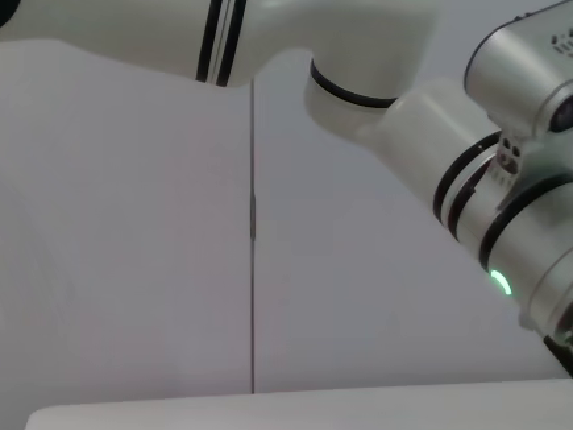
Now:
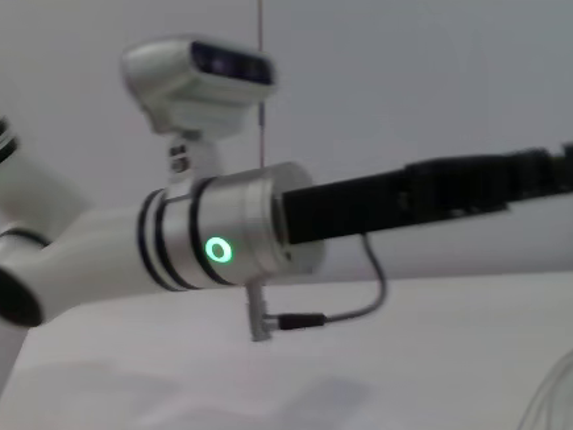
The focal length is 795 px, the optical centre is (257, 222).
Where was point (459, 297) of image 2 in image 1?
[445, 404]
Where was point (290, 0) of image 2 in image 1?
[276, 124]
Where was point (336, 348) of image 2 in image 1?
out of view
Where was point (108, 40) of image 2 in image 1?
[107, 159]
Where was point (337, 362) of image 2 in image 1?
out of view
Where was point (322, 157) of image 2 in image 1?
[307, 269]
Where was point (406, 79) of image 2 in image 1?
[384, 196]
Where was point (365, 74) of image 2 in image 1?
[346, 191]
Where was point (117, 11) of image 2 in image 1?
[116, 132]
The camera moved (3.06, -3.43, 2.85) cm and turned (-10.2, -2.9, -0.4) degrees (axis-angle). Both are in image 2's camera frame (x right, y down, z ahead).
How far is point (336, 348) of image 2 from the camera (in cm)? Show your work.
In image 1: out of view, so can't triangulate
Estimated depth ≈ 67.0 cm
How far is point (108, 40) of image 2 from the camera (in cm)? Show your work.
In image 1: (107, 159)
Lens distortion: small
Without the rotation = (107, 159) rotated by (10.2, 2.9, 0.4) degrees = (145, 13)
Shift in x = 145 - 108 = 37 px
Pixels from centre = 145 - 257 = -112 px
Depth = (focal length * move right - pixels from centre * move ahead) / shift = (795 * 3.06 - (-112) * 2.85) / 37 = (2432.7 - (-319.2)) / 37 = 2751.9 / 37 = 74.4 cm
